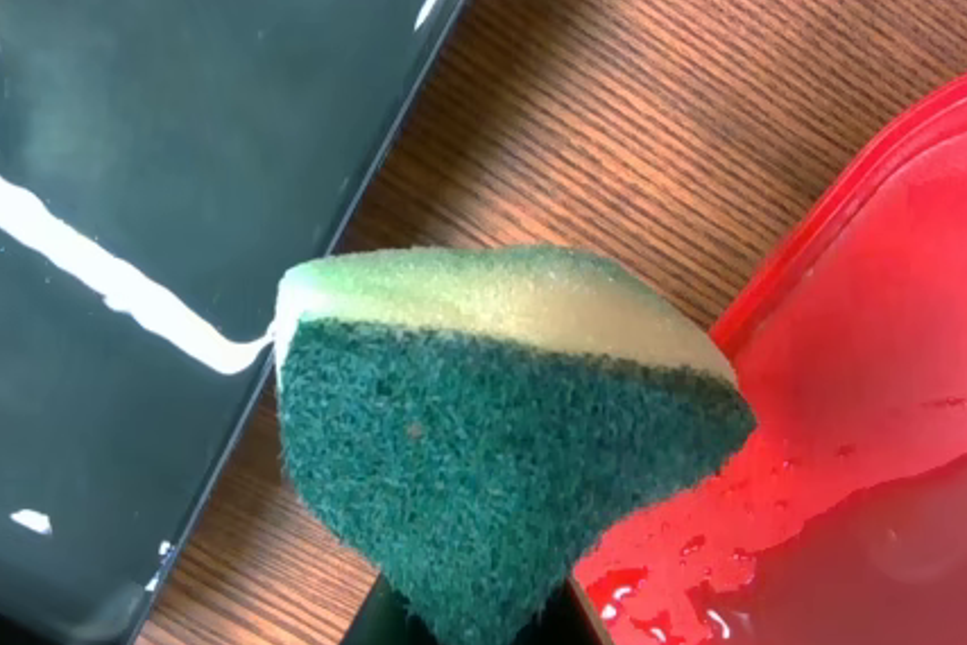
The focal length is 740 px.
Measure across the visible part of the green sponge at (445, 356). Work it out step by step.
Real size ≈ 3.9 cm
Edge pixels: (350, 256), (606, 526)
Size in pixels = sqrt((606 - 350)^2 + (526 - 256)^2) = 372 px
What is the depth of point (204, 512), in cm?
20.6
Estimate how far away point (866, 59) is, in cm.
14.6
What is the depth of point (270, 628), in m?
0.218
